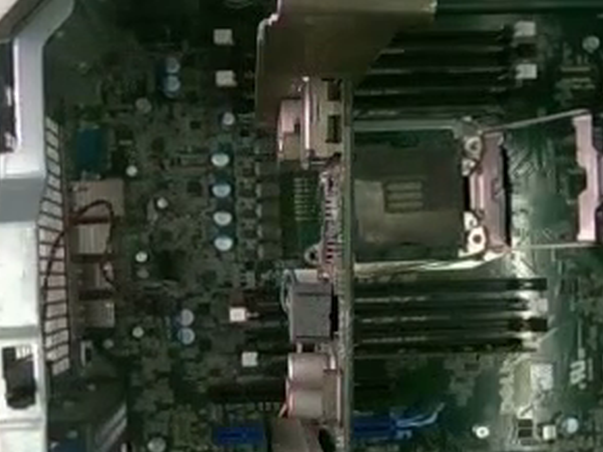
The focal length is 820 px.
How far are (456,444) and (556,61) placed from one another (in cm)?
20.1

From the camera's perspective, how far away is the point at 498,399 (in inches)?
16.32

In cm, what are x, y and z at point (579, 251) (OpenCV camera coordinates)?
(14.1, 1.4, 42.2)

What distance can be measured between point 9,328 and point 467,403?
24.5 cm

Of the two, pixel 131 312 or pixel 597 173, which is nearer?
pixel 597 173

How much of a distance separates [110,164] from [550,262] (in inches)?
8.93

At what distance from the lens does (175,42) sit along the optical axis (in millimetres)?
413

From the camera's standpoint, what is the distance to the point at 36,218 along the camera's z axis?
0.846ft

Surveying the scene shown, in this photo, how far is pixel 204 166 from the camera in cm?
41.1

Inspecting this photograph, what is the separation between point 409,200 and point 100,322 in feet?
0.54

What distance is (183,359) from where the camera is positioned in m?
0.41

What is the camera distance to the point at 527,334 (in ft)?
1.36

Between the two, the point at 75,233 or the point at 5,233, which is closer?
the point at 5,233

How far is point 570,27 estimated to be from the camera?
42.9 centimetres

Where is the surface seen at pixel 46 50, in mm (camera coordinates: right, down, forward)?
(-87, -60, 282)

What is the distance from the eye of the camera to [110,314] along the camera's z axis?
0.39 m

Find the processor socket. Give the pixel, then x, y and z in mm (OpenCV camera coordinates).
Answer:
[427, 191], at (63, -16, 417)

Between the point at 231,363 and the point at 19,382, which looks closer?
the point at 19,382
